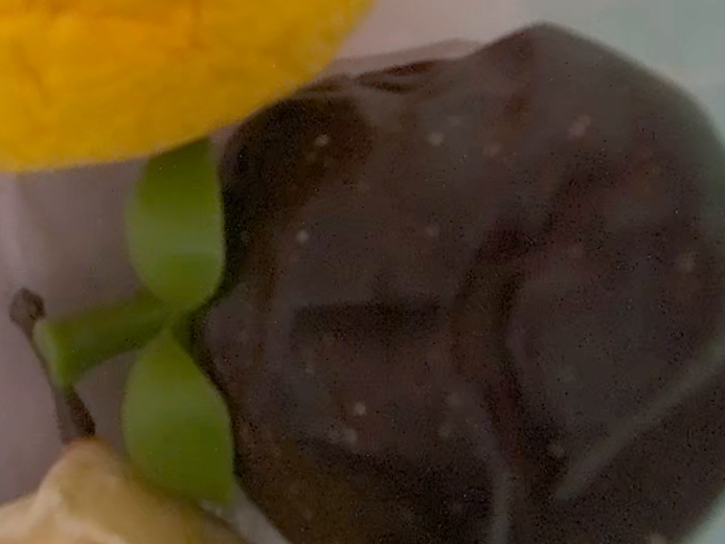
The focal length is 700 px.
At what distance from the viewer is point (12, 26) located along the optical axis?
0.05 metres

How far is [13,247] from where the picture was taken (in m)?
0.09

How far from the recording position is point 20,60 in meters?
0.05

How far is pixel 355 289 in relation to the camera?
2.62 inches

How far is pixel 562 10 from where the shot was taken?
125mm

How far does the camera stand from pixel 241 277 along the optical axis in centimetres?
6.9

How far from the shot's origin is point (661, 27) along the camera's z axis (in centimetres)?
13.3

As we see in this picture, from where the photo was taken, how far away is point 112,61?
0.173ft

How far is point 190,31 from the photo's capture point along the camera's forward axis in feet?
0.18
